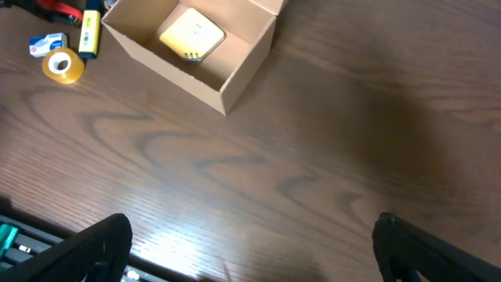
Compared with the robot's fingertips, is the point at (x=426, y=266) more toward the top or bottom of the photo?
Bottom
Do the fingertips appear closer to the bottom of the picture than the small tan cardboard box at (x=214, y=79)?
Yep
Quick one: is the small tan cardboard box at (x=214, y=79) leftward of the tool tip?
Yep
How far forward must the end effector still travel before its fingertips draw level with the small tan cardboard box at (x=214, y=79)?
Around 14.0 in
